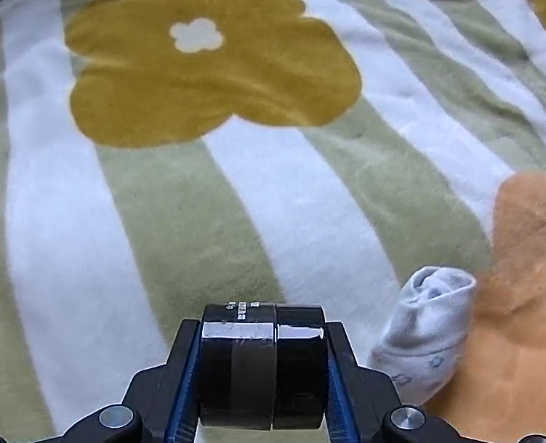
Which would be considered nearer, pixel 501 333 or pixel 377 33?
pixel 501 333

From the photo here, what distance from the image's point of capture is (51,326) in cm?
21.7

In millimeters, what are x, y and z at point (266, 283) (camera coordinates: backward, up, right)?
(-251, -34, -4)

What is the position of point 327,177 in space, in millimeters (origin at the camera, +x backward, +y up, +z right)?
(-298, 29, 36)

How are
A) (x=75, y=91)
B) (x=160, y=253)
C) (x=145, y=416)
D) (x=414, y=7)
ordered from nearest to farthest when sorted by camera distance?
(x=145, y=416) → (x=160, y=253) → (x=75, y=91) → (x=414, y=7)

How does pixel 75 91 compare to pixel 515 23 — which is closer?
pixel 75 91

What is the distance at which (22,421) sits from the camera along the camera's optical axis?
185 mm

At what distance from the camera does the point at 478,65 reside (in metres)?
0.416

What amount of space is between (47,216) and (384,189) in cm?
21.8

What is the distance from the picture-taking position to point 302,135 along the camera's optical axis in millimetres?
323

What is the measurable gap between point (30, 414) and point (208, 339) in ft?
0.489

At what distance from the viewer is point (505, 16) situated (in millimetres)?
490

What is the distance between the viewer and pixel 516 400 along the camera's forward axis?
0.743ft

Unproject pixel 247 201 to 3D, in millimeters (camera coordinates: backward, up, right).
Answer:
(-280, 12, -16)

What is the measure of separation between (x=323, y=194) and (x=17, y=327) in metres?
0.200

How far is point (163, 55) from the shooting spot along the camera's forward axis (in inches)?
14.62

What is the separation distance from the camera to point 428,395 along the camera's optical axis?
210mm

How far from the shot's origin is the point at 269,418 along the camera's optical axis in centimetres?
10.6

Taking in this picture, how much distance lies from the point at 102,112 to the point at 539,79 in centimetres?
44.2

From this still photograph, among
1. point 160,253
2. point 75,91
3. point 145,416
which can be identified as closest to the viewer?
point 145,416

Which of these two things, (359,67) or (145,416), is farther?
(359,67)

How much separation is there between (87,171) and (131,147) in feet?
0.118

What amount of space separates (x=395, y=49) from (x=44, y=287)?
14.32 inches
